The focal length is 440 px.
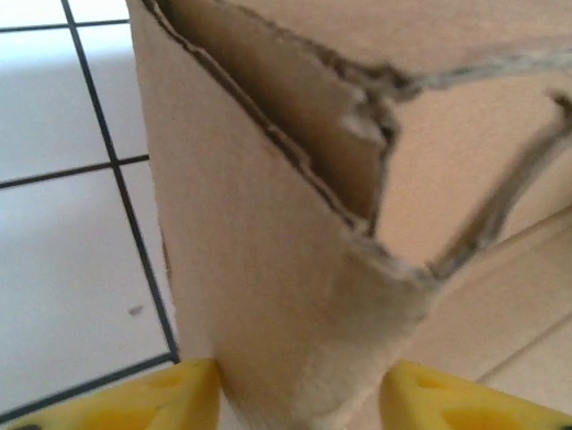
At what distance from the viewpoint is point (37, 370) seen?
0.169m

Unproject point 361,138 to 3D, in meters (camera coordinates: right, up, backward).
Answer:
(0.009, 0.009, -0.051)

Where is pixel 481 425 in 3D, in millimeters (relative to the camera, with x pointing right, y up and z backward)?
(33, -35, -71)

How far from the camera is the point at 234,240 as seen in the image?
0.074m

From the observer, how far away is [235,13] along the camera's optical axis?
0.063m

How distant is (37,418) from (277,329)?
0.039m

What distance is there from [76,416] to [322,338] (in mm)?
40

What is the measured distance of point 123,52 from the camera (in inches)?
10.04

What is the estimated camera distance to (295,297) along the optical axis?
63mm

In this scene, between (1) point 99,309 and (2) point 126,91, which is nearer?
(1) point 99,309

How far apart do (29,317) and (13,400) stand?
0.104 feet

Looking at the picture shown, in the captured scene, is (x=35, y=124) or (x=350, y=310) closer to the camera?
(x=350, y=310)

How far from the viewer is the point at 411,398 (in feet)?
0.241

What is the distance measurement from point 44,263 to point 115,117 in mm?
86

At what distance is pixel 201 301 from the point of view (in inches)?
3.88

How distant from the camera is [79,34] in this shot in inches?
9.98

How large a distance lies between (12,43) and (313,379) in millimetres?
260

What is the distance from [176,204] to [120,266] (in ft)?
0.382

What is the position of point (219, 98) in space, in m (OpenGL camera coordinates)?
(-0.010, 0.017, -0.063)

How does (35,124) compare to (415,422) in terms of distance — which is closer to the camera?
(415,422)

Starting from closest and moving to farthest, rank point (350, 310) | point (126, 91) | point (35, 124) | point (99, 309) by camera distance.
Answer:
point (350, 310)
point (99, 309)
point (35, 124)
point (126, 91)

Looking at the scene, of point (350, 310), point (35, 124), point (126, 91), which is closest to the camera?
point (350, 310)

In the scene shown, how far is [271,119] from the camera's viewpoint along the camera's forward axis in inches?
2.43
